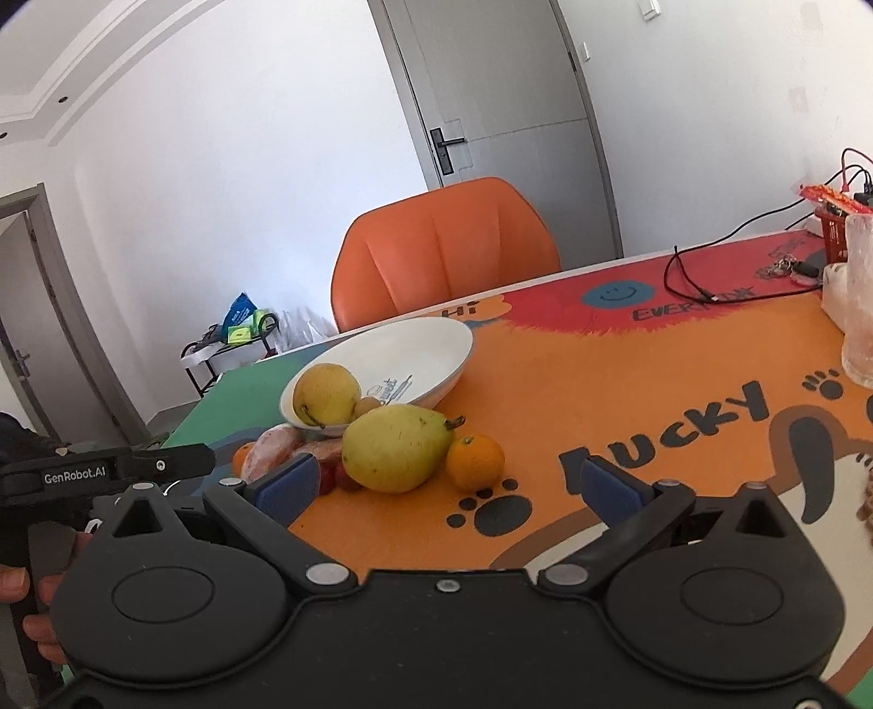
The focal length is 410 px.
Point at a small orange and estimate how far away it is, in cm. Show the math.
Location: (474, 461)
Edges: (445, 472), (503, 453)
Size in pixels = √((503 - 445)² + (472 - 453)²) = 61 px
True size ≈ 3.9 cm
Distance = focal length × true size / size in pixels = 410 × 3.9 / 61 = 26.2 cm
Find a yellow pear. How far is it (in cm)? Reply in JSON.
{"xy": [326, 394], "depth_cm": 33.2}
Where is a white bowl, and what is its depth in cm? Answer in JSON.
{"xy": [431, 343], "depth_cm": 43.8}
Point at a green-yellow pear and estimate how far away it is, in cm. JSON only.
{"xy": [395, 447], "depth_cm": 25.3}
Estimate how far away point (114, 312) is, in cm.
206.9
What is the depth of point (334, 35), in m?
1.446
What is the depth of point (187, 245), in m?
1.906
